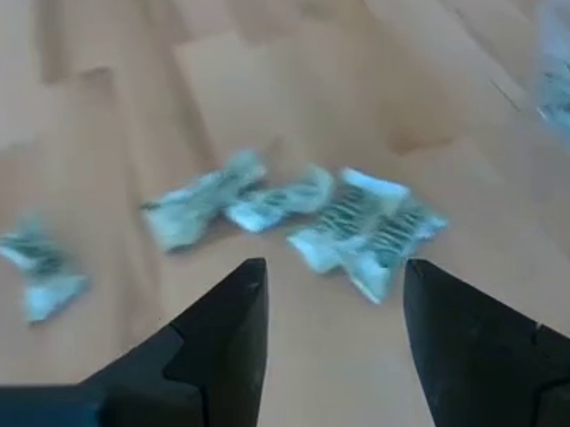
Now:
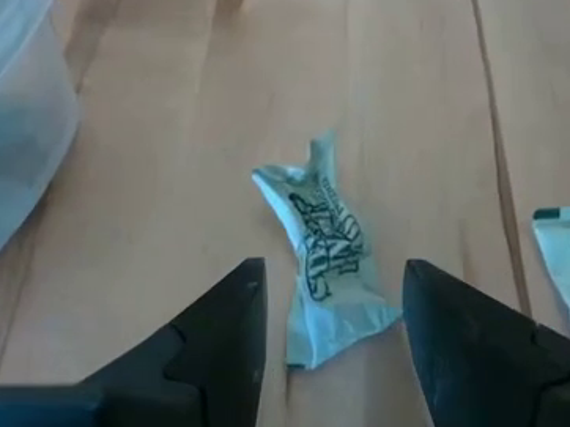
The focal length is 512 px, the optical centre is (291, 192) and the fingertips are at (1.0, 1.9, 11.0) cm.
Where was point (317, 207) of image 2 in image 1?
[32, 247]
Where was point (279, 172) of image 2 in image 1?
[9, 239]
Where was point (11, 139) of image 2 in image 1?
out of view
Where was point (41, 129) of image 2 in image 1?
out of view
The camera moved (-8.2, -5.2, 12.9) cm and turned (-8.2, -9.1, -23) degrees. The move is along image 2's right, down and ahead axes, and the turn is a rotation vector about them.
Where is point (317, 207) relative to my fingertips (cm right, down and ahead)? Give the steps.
Match in image 1: (32, 247)
Lens distortion: small
Corrected for the turn = (32, 247) rotated by (8.2, 9.1, 23) degrees = (137, 90)
Parallax in x = 137 - 317 = -180 px
Pixels from centre = 137 - 291 = -154 px
Depth = (focal length * move right - pixels from centre * move ahead) / parallax = (512 * (-8.2) - (-154) * 12.9) / (-180) = (-4198.4 - (-1986.6)) / (-180) = -2211.8 / (-180) = 12.3 cm
Right of the camera = (x - centre x) * depth / focal length = (317 - 291) * 12.3 / 512 = 0.6 cm
Down from the camera = (y - centre y) * depth / focal length = (207 - 192) * 12.3 / 512 = 0.4 cm
From the fingertips = (right, down, depth) - fingertips = (0.6, 0.4, 12.3) - (1.0, 1.9, 11.0) = (-0.4, -1.5, 1.3) cm
Between the fingers? no
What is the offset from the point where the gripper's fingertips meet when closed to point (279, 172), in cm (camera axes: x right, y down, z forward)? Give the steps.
Match in image 1: (9, 239)
Lens distortion: small
Corrected for the turn = (9, 239) rotated by (8.2, 9.1, 23) degrees = (121, 75)
Parallax in x = 121 - 279 = -158 px
Pixels from centre = 121 - 291 = -170 px
Depth = (focal length * move right - pixels from centre * move ahead) / parallax = (512 * (-8.2) - (-170) * 12.9) / (-158) = (-4198.4 - (-2193)) / (-158) = -2005.4 / (-158) = 12.7 cm
Right of the camera = (x - centre x) * depth / focal length = (279 - 291) * 12.7 / 512 = -0.3 cm
Down from the camera = (y - centre y) * depth / focal length = (172 - 192) * 12.7 / 512 = -0.5 cm
From the fingertips = (right, down, depth) - fingertips = (-0.3, -0.5, 12.7) - (1.0, 1.9, 11.0) = (-1.3, -2.4, 1.7) cm
Between the fingers? no
